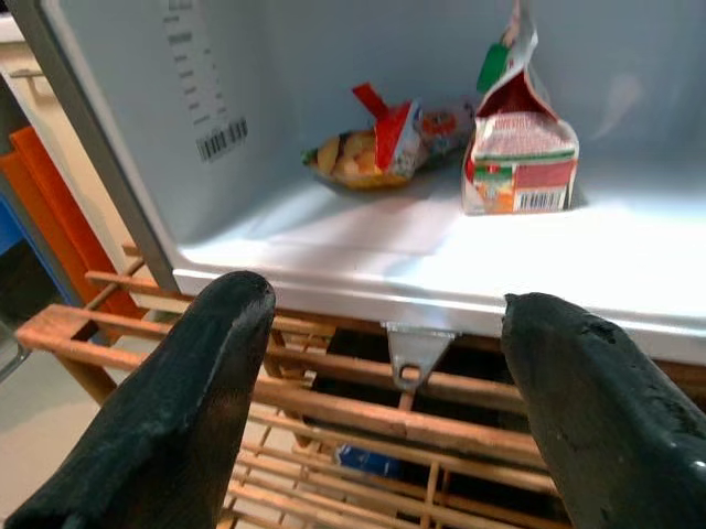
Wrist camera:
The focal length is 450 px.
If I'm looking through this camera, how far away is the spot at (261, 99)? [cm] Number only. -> 38.7
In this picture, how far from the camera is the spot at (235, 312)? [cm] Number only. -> 8.0
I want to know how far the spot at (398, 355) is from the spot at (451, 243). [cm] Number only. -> 8.1
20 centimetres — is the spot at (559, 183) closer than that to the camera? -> nope
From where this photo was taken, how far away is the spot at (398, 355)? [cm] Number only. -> 27.4
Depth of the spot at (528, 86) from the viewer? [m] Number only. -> 0.252
